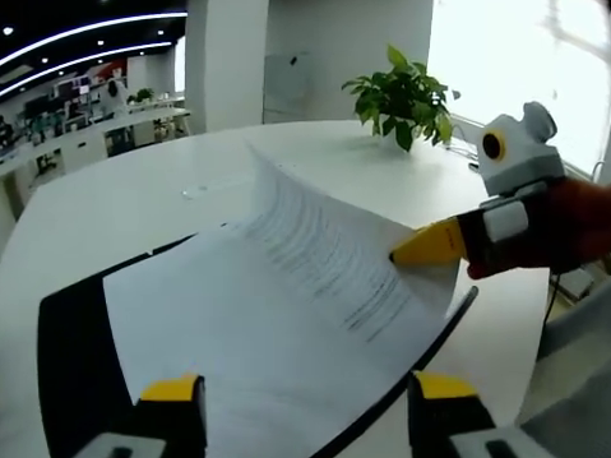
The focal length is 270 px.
Quick one: depth of the spot at x=457, y=243?
A: 0.33 m B: 0.15 m
-> B: 0.15 m
Please report the distance between the lens and the spot at x=299, y=96.
A: 3.06 m B: 5.26 m
-> A: 3.06 m
closer one? the spot at x=378, y=50 / the spot at x=269, y=229
A: the spot at x=378, y=50 B: the spot at x=269, y=229
-> B: the spot at x=269, y=229
How distant is the spot at x=129, y=206 from the spot at x=269, y=229?
A: 0.65 m B: 0.31 m
-> B: 0.31 m
